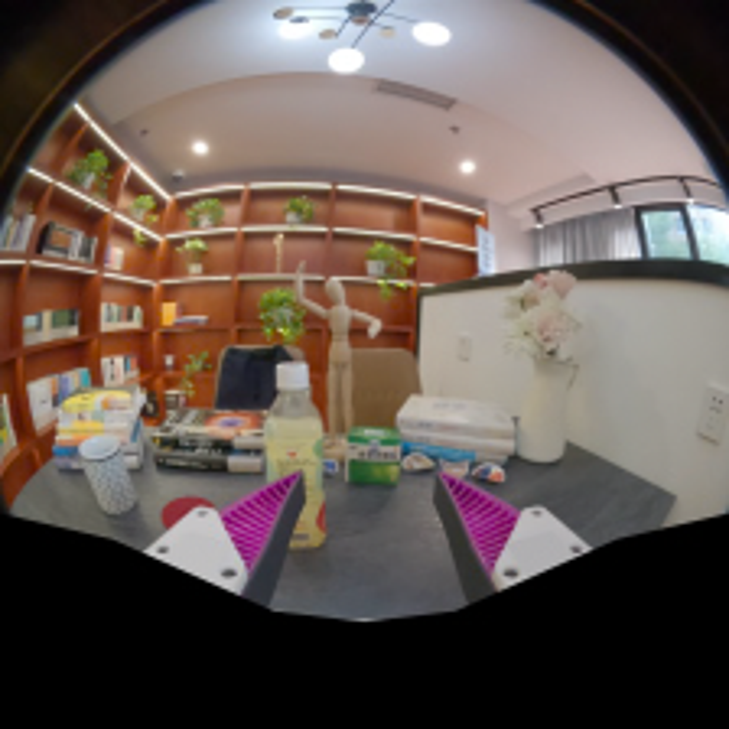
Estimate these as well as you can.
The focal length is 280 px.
**Question:** how far away is the dark grey table located at (392, 561) from the camera in this shot
Use meters. Round it. Return JSON.
**Answer:** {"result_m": 0.3}

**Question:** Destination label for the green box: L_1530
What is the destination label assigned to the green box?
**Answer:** L_1530

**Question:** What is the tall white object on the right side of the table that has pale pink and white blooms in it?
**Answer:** A flower vase

**Question:** How far does the wooden mannequin located at (340, 323) lie from the point of view of this shot, in meters? Round it. Return JSON.
**Answer:** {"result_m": 0.5}

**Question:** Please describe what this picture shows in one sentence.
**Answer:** A two-fingered gripper faces a dark grey table holding a bottle, books, a cup, a green box and other items, with wooden bookshelves decorated with plants in the background.

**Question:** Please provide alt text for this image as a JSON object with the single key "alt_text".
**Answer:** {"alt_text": "Wide-angle view from a gripper over a grey table with assorted objects, in a room with wooden bookshelves and potted plants"}

